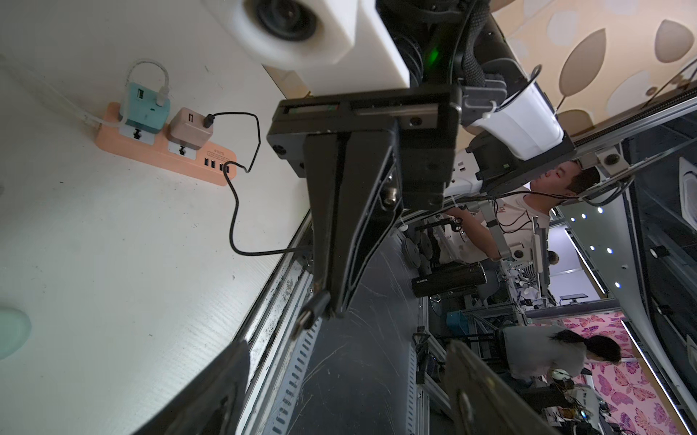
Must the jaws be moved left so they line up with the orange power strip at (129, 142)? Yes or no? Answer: yes
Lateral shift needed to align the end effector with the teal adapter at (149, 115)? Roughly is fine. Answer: left by 23 centimetres
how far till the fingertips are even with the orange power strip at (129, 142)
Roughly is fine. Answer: about 24 centimetres
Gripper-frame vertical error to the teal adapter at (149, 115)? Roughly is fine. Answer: up by 6 centimetres
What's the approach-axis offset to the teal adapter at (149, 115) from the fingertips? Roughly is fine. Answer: about 25 centimetres
